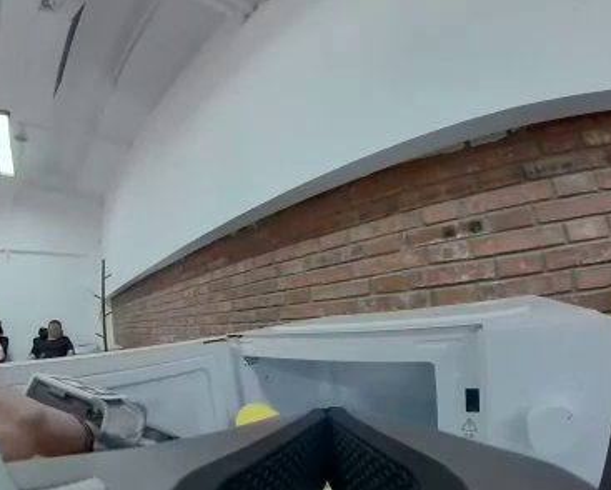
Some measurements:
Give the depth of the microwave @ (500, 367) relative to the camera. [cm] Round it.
14 cm.
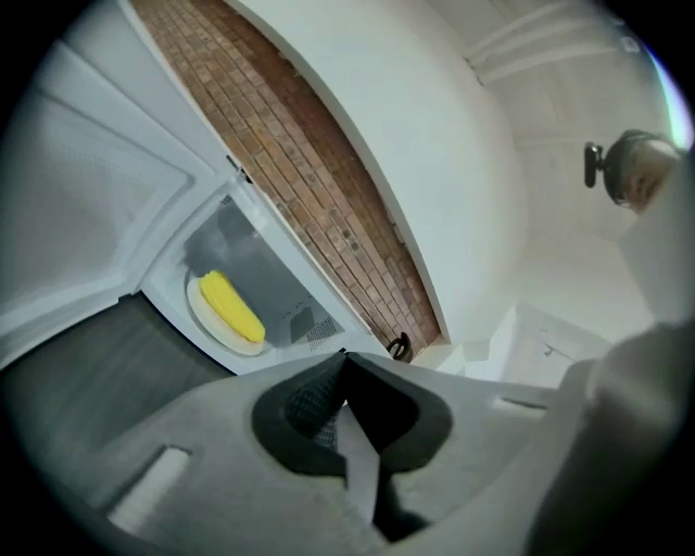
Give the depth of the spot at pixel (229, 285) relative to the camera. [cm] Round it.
25 cm.
